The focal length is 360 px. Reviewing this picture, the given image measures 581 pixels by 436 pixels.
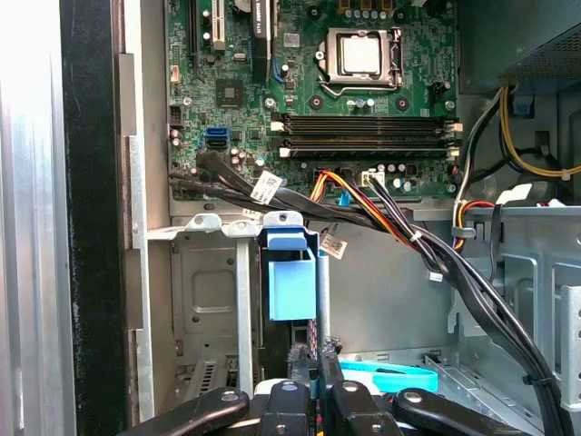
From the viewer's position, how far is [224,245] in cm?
30.5

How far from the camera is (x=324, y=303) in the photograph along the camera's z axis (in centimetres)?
17.0

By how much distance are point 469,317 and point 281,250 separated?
0.191m

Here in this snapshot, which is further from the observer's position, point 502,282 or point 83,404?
point 502,282

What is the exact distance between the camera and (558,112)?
33.4cm

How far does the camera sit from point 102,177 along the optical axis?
131mm

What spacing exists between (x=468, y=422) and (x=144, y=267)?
0.120 metres

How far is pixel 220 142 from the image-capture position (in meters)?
0.284

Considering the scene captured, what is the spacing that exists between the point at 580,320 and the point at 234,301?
0.233 metres

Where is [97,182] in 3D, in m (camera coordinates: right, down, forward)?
(-0.071, -0.015, 0.131)

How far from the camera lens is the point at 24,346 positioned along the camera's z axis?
0.965 ft

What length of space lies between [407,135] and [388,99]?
36 mm

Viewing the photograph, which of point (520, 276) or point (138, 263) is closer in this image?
point (138, 263)

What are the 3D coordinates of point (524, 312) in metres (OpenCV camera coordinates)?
(0.175, 0.068, 0.267)

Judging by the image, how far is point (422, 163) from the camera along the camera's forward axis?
0.310 metres

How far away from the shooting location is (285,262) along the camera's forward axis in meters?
0.157

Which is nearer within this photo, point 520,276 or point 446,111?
point 520,276

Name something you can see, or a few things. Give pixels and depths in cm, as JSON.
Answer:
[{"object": "disk", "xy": [291, 277], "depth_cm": 15.8}]
